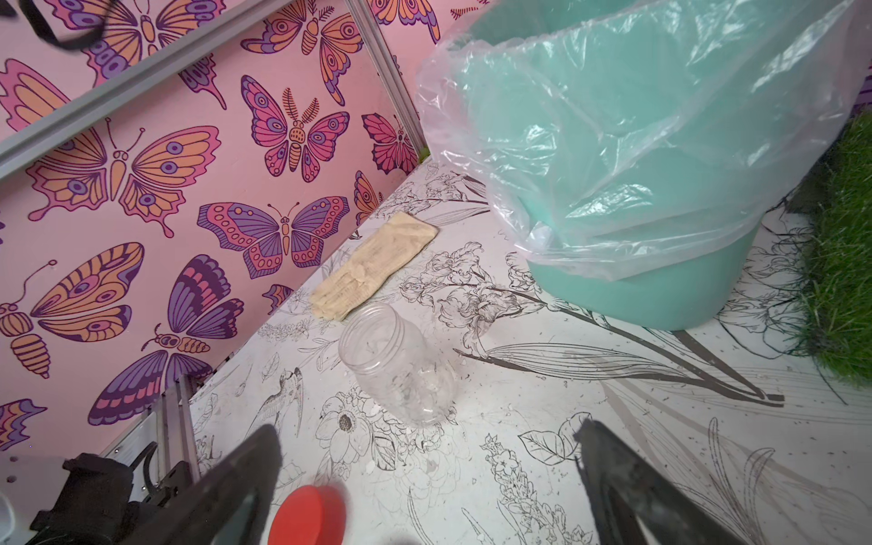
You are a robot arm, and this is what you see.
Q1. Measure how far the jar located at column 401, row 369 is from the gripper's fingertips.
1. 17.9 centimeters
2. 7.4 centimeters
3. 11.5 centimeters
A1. 1

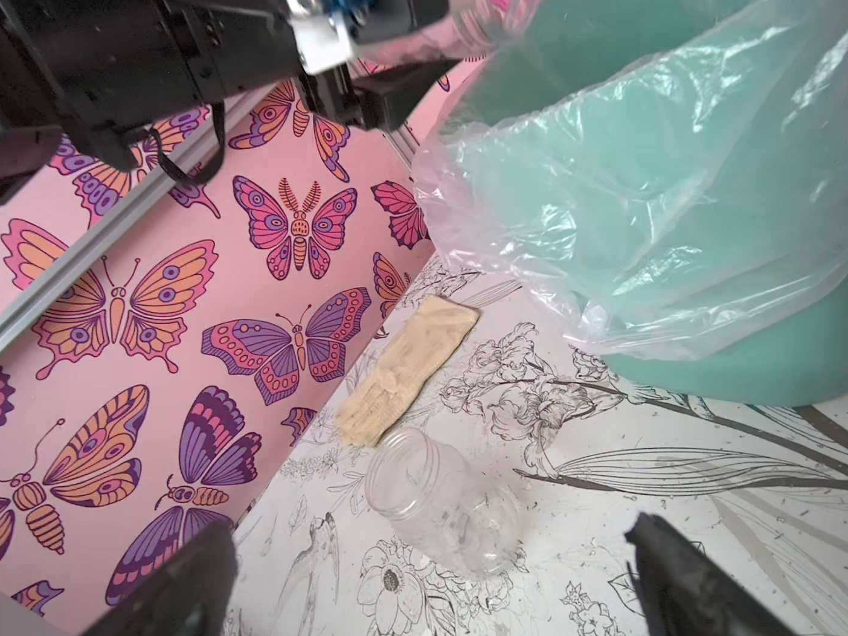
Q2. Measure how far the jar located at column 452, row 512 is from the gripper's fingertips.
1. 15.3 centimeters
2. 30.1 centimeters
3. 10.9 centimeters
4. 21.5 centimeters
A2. 4

